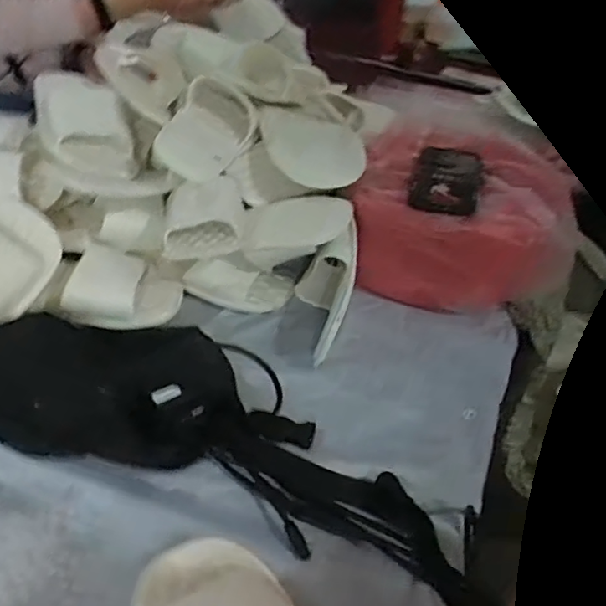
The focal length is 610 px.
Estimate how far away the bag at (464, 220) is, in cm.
79.3
